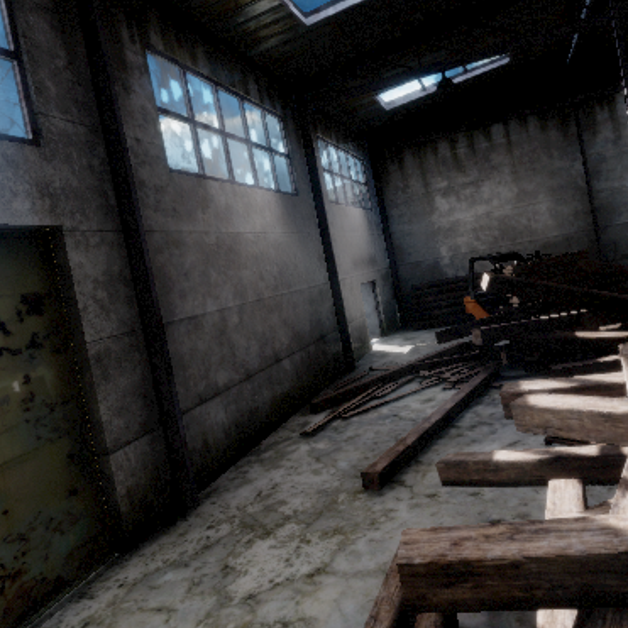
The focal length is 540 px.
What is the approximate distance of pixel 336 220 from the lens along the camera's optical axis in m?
16.3

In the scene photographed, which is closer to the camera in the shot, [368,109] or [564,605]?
[564,605]

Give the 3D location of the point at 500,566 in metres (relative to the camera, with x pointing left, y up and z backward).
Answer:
(-0.74, -0.99, -2.16)

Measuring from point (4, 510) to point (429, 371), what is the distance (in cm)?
923

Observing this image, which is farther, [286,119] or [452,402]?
[286,119]

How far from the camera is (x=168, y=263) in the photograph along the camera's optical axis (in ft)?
26.9

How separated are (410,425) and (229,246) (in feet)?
14.8

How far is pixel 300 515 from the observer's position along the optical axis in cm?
666

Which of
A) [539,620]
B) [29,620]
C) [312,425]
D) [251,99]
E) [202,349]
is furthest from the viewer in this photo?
[251,99]

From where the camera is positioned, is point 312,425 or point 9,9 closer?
point 9,9

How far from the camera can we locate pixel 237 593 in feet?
17.4

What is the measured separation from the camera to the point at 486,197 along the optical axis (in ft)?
68.2

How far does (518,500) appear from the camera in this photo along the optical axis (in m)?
5.84

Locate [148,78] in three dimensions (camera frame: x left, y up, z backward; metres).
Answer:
(2.55, 3.67, -8.37)

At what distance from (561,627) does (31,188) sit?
6209 millimetres

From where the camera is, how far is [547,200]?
20035mm

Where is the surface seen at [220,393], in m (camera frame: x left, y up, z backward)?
(1.49, -1.27, -9.01)

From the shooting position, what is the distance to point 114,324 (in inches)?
275

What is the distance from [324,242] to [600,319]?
8400 mm

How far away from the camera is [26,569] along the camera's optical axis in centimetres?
570

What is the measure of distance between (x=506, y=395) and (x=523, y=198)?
18.3 metres

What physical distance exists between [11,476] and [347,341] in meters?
10.1

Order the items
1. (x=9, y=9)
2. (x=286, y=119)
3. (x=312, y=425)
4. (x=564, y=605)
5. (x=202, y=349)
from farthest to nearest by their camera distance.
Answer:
(x=286, y=119), (x=312, y=425), (x=202, y=349), (x=9, y=9), (x=564, y=605)
